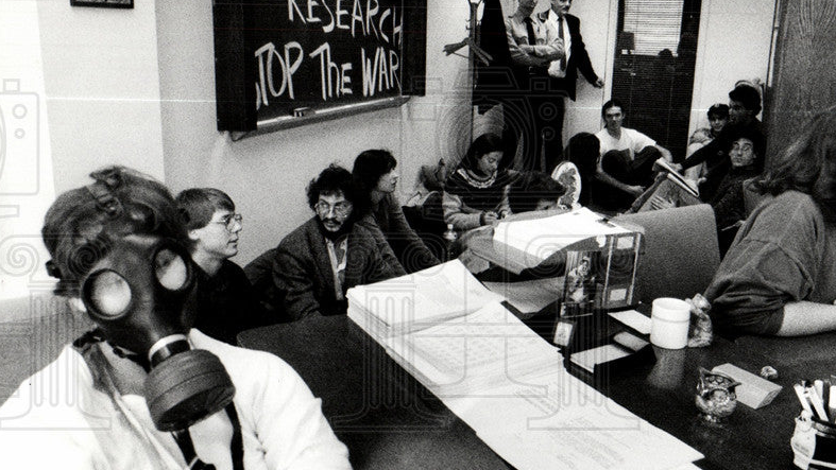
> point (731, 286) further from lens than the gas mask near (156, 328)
yes
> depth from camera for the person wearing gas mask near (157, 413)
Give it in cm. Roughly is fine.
125 cm
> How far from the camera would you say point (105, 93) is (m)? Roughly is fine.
1.33 m
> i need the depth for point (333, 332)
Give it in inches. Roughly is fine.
57 in
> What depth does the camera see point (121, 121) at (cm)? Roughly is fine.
133 cm
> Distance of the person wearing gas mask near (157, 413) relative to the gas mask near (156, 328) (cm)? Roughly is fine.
13 cm
